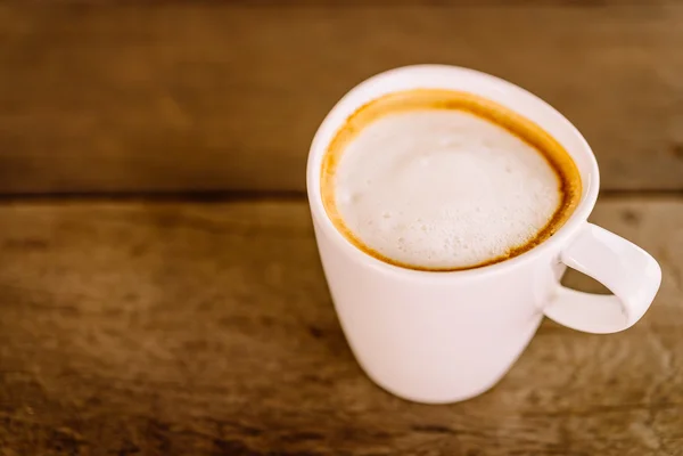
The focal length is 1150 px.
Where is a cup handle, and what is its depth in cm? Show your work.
Position in the image: (612, 275)
Endpoints: (574, 328), (634, 244)
Size in the image = √((634 − 574)² + (328 − 244)²) = 103 px
Actual size ≈ 3.0 cm
Distance = focal length × actual size ÷ size in the image = 1150 × 3.0 ÷ 103 = 33.5 cm
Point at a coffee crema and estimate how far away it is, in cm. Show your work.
Position in the image: (446, 180)
Endpoints: (321, 173), (581, 189)
Size in the image = √((581 − 321)² + (189 − 173)²) = 260 px
Actual size ≈ 8.2 cm
Distance = focal length × actual size ÷ size in the image = 1150 × 8.2 ÷ 260 = 36.3 cm
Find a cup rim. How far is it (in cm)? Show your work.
Position in the image: (454, 274)
Endpoints: (309, 157), (595, 198)
Size in the image = √((595 − 309)² + (198 − 157)²) = 289 px
Actual size ≈ 8.6 cm
Distance = focal length × actual size ÷ size in the image = 1150 × 8.6 ÷ 289 = 34.2 cm
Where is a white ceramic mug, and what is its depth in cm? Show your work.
Position in the image: (471, 301)
Endpoints: (328, 277), (656, 263)
Size in the image = √((656 − 328)² + (277 − 263)²) = 328 px
Actual size ≈ 9.9 cm
Distance = focal length × actual size ÷ size in the image = 1150 × 9.9 ÷ 328 = 34.7 cm
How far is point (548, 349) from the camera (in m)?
0.389
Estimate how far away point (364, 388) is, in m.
0.379
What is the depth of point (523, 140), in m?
0.377
